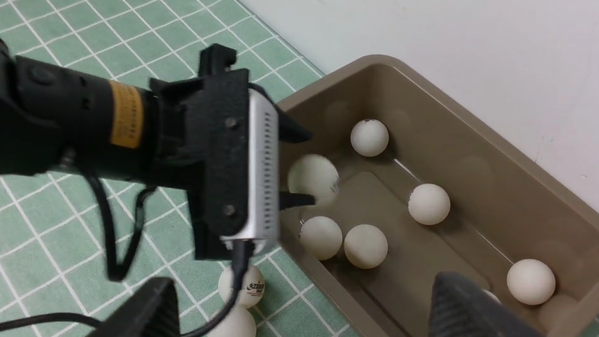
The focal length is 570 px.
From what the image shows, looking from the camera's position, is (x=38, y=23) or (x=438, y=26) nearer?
(x=438, y=26)

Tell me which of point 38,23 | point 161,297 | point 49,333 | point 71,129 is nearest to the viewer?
point 161,297

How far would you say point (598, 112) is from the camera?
0.450 m

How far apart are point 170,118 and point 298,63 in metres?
0.416

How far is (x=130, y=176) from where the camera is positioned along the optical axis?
321mm

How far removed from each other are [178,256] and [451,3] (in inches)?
13.35

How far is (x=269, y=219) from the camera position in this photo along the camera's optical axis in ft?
0.963

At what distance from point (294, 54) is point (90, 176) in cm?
45.9

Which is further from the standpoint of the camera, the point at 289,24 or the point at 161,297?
the point at 289,24

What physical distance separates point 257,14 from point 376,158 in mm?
281

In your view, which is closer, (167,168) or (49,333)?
(167,168)

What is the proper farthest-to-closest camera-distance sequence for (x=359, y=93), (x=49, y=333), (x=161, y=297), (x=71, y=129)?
1. (x=359, y=93)
2. (x=49, y=333)
3. (x=71, y=129)
4. (x=161, y=297)

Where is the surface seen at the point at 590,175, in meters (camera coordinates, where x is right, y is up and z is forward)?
(0.243, -0.006, 0.485)

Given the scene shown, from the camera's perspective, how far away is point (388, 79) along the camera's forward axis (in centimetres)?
59.3

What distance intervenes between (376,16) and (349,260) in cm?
25.2

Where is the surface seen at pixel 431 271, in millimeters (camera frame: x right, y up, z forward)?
(126, -99, 548)

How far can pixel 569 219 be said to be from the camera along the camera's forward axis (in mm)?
494

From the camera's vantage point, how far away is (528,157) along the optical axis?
528 millimetres

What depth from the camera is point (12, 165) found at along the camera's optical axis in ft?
0.917

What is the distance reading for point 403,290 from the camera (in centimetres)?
53.4

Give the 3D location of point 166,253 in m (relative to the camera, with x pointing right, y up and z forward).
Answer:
(-0.126, -0.081, 0.538)

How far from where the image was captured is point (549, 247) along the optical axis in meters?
0.522

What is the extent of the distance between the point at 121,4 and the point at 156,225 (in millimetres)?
369
